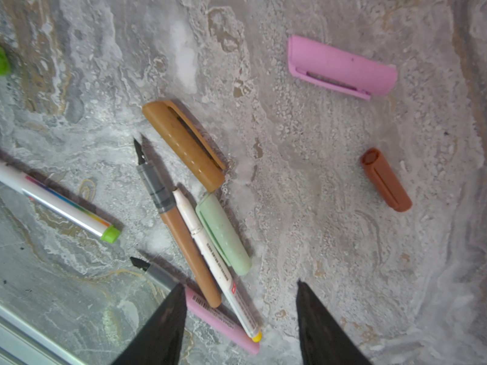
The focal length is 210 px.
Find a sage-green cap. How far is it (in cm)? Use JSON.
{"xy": [210, 212], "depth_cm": 13.0}
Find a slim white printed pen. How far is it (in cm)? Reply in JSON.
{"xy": [11, 176], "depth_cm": 12.3}
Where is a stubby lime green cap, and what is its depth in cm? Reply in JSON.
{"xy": [110, 234], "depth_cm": 13.5}
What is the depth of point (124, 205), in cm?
13.8
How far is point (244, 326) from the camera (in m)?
0.157
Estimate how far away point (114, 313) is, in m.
0.164
